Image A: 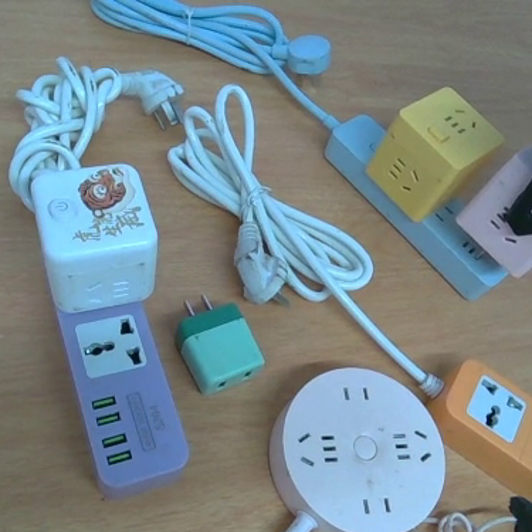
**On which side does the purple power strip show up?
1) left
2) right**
1

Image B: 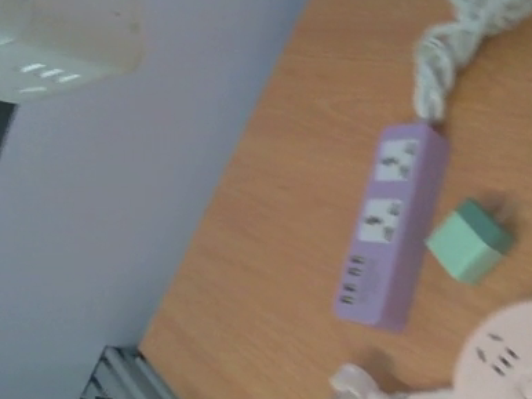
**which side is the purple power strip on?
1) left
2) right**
2

